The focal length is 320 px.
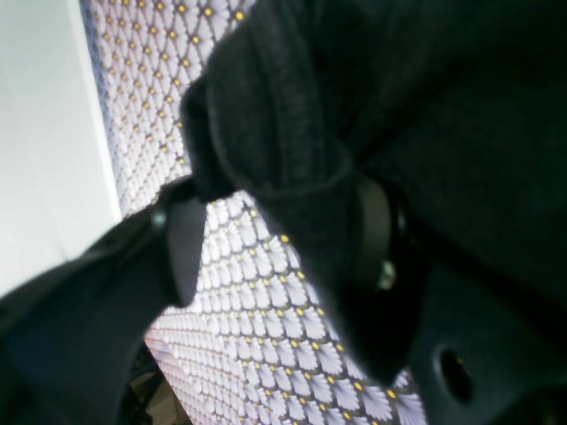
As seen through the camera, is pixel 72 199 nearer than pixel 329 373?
No

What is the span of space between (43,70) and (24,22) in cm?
6.1

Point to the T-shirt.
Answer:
(302, 118)

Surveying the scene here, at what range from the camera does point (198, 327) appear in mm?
442

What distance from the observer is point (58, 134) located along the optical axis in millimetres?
492

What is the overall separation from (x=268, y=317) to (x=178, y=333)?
323mm

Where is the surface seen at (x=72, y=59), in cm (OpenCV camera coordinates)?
(-31.6, -22.9, 46.7)

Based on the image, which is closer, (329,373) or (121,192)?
(329,373)

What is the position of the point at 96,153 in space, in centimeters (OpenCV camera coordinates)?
(-32.1, -10.1, 53.7)

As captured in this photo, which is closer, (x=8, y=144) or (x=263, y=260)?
(x=263, y=260)

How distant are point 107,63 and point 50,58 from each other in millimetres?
125

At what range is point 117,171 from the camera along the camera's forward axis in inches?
20.89

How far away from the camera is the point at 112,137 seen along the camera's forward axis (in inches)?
19.39

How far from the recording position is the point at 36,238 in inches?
20.82

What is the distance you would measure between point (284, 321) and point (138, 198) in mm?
335

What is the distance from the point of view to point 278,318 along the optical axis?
0.271 meters

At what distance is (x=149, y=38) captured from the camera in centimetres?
30.0

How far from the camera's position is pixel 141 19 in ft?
0.988
